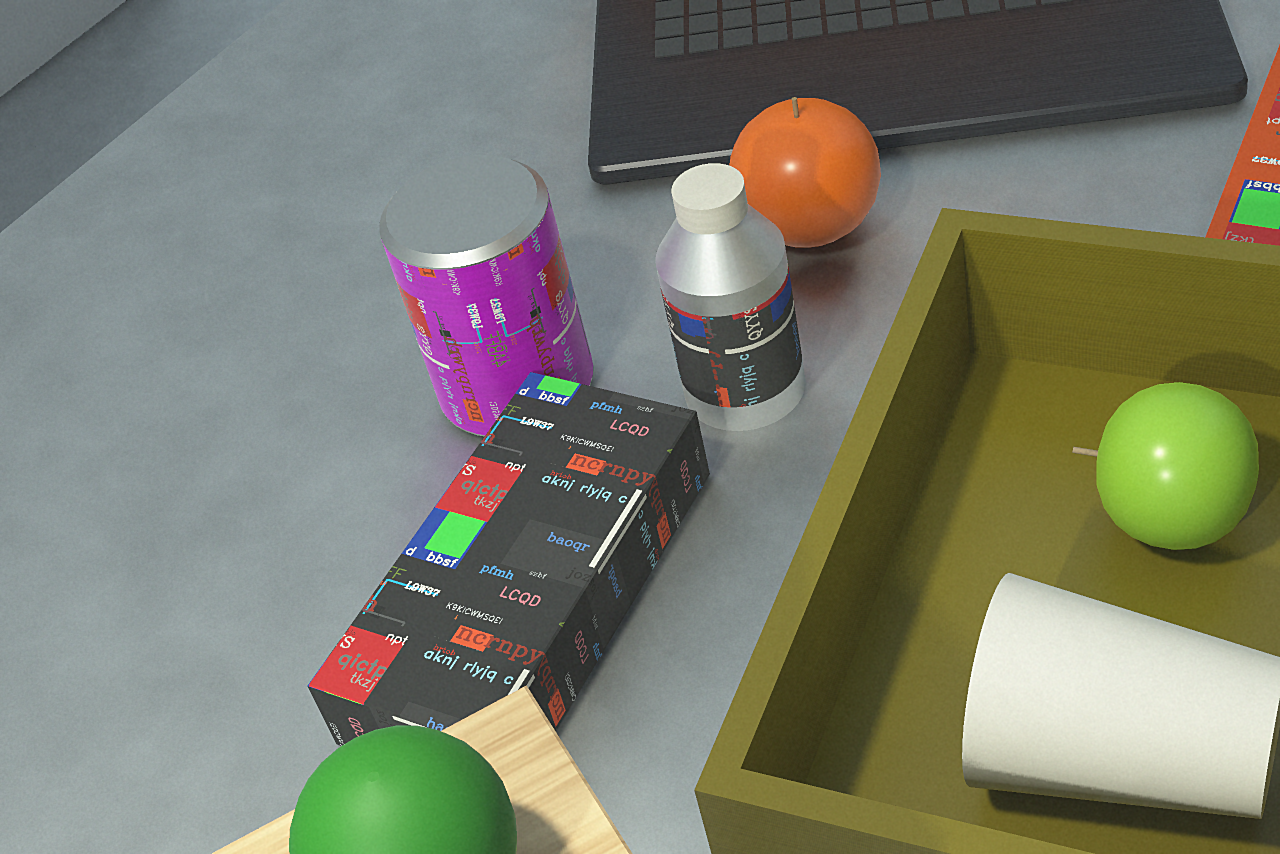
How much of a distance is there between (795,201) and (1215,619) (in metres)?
0.28

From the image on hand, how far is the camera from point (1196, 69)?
919 mm

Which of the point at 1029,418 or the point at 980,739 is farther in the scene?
the point at 1029,418

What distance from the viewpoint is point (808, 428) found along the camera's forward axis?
0.81 metres

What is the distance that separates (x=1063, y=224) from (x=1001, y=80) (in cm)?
20.3

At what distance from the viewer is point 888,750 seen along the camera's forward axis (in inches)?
26.88

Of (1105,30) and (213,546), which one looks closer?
(213,546)

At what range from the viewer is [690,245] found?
2.486ft

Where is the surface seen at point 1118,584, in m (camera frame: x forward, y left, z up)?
(0.717, -0.186, -0.061)

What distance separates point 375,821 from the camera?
436 mm

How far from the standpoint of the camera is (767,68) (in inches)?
38.71

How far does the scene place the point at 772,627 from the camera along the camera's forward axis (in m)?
0.64

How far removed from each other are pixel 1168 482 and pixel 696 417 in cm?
19.6

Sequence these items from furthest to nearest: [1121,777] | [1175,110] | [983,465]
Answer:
[1175,110], [983,465], [1121,777]

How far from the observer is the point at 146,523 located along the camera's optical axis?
2.754ft

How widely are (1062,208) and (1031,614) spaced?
31.7cm

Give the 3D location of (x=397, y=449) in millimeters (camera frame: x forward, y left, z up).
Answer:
(845, 111, -10)
